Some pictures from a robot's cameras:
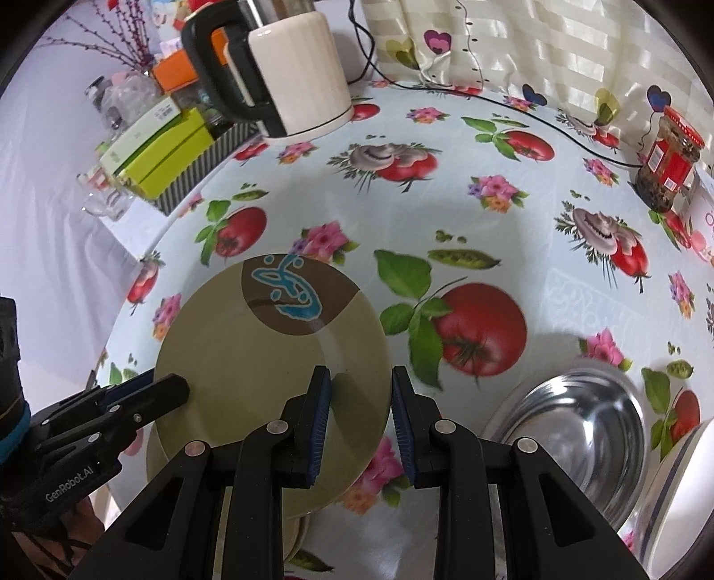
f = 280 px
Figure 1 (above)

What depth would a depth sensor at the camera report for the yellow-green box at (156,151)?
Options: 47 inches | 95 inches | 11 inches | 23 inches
11 inches
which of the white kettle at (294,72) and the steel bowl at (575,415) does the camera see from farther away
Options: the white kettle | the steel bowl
the white kettle
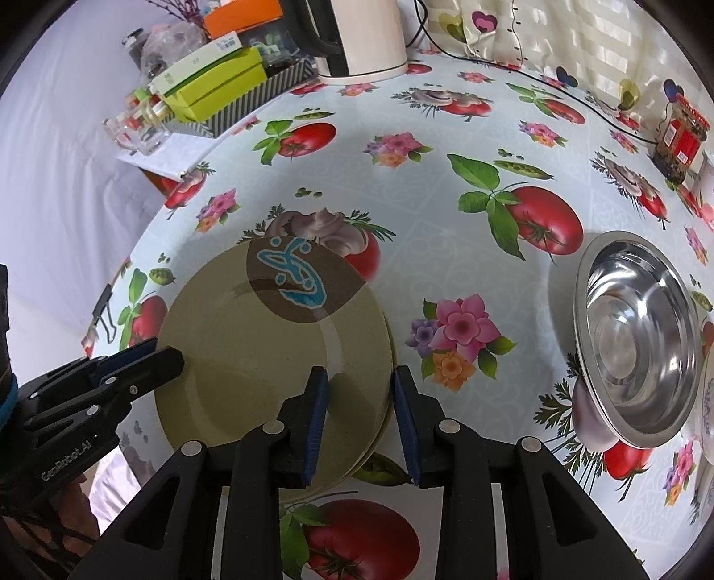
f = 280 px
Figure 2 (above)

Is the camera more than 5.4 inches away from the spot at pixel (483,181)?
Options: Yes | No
Yes
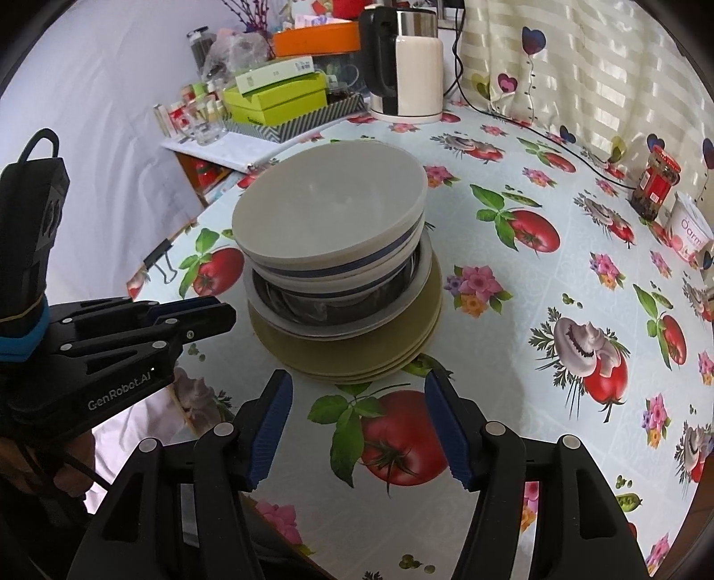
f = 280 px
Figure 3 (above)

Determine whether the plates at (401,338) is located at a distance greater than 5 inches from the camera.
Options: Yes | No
Yes
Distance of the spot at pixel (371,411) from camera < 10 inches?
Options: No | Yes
Yes
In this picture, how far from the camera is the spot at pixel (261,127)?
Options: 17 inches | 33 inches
17 inches
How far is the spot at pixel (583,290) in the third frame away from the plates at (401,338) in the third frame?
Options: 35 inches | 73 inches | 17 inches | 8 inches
8 inches
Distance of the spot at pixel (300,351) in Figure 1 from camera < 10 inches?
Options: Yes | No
Yes
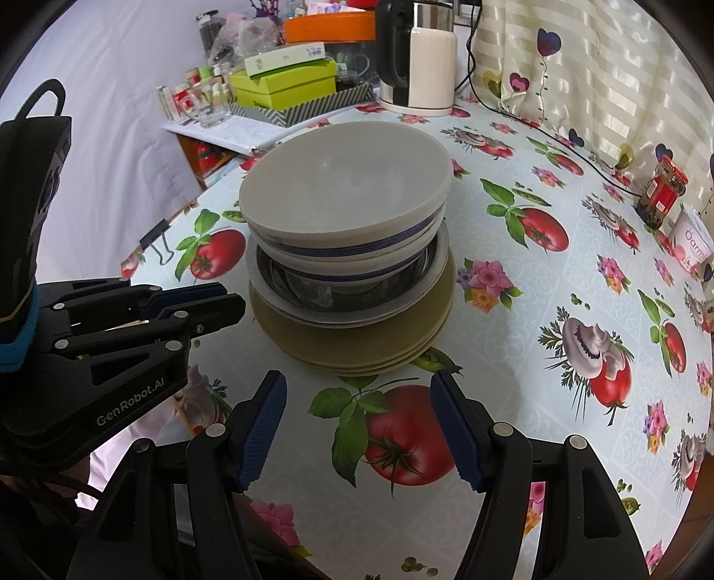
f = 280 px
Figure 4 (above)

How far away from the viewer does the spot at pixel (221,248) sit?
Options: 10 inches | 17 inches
10 inches
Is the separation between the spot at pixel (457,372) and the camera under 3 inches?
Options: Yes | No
No
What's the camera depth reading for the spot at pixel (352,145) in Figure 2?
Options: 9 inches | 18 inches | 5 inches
9 inches
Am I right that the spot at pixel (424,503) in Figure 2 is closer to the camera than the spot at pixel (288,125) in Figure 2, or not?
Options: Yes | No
Yes
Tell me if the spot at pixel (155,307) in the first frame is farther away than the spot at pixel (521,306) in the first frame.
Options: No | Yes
Yes
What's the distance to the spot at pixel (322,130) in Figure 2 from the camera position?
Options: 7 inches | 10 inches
10 inches
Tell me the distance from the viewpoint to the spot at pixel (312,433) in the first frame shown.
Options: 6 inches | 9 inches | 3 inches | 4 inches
3 inches
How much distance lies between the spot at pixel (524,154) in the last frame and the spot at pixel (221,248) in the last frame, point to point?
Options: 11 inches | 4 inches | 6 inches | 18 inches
18 inches
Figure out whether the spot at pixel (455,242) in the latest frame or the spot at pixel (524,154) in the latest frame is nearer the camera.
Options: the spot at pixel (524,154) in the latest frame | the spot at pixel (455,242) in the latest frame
the spot at pixel (455,242) in the latest frame
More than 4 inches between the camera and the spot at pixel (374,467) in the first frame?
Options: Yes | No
Yes
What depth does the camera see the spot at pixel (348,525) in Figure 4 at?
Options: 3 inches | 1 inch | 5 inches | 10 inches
5 inches
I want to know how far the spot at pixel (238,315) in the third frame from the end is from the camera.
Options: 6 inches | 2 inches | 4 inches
6 inches
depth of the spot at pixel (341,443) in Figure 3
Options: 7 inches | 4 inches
7 inches
